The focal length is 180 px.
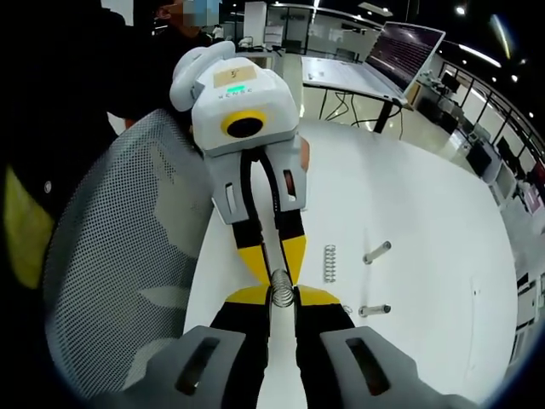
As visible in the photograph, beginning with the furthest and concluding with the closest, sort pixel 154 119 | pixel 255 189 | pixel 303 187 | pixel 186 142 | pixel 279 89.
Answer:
pixel 255 189 → pixel 186 142 → pixel 154 119 → pixel 303 187 → pixel 279 89

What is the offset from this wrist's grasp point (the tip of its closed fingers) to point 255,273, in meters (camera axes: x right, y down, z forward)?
(-0.024, -0.005, 0.022)

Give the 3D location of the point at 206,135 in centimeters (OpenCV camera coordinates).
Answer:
(-4.5, -4.6, 10.1)

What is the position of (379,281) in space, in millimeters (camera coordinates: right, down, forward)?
(150, 110, 223)

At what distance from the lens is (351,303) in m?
0.206

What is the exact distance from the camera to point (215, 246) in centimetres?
24.3

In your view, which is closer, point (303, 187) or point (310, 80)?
point (303, 187)

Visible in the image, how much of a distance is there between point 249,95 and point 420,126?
12.821 ft

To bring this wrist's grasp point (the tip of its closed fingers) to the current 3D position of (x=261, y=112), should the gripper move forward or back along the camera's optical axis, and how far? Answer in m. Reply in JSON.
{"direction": "back", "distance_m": 0.037}

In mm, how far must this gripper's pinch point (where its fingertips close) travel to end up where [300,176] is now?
91

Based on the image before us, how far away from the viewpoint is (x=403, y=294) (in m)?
0.209

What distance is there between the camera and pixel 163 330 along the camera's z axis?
170 millimetres

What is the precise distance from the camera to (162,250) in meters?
0.201

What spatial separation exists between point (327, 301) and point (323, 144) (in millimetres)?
374

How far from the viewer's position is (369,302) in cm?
20.6

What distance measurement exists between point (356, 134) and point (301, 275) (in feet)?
1.330

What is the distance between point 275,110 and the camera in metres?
0.092

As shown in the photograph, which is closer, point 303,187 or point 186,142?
point 303,187

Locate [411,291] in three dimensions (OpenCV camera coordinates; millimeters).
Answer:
(216, 137, 210)

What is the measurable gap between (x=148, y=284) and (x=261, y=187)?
0.766 ft

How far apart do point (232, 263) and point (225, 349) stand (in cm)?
19.4

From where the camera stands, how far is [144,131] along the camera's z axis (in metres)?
0.163

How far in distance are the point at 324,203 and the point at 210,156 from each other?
211 mm

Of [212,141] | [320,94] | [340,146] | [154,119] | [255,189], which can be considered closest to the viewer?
[212,141]

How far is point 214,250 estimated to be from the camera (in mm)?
240

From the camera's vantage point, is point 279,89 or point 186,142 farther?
point 186,142

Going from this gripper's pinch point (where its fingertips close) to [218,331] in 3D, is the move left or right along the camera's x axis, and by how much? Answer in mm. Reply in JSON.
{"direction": "left", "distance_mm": 27}
